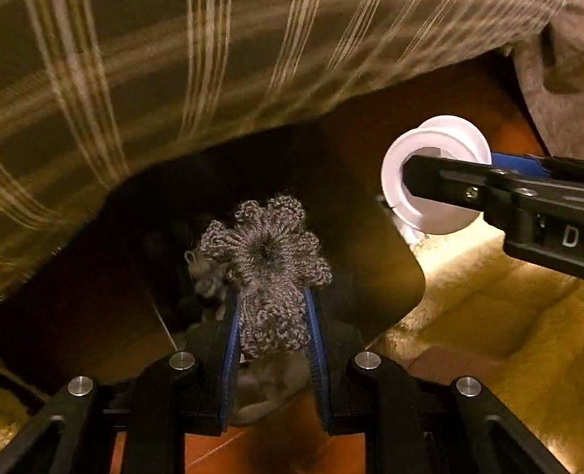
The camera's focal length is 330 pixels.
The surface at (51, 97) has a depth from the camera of 65 mm.
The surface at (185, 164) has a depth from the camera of 234 mm.
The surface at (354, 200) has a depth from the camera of 269 mm.
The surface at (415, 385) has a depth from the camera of 72 mm.
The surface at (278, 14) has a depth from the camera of 95 mm.
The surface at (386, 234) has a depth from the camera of 266 mm.
